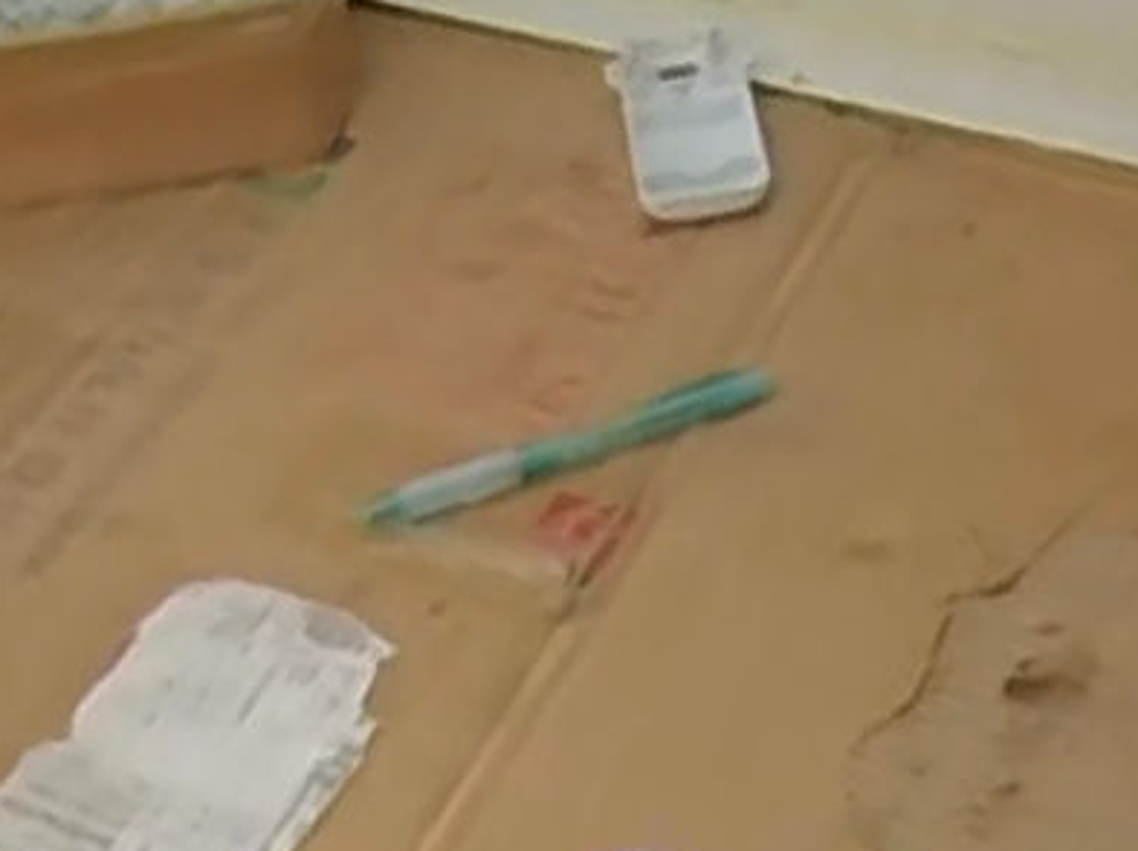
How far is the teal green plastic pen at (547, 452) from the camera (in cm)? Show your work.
Edges: (365, 520), (772, 378)
Physical span across the view ≈ 13.2 cm
Span in pixels = sqrt((772 - 365)^2 + (520 - 378)^2) = 431 px
Focal length ≈ 2220 px
Depth = focal length * physical span / span in pixels = 2220 * 13.2 / 431 = 68.0 cm
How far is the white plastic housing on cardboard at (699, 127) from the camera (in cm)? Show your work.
Edges: (668, 40), (709, 220)
Physical span across the view ≈ 6.6 cm
Span in pixels = sqrt((709 - 668)^2 + (220 - 40)^2) = 185 px
Depth = focal length * physical span / span in pixels = 2220 * 6.6 / 185 = 79.2 cm
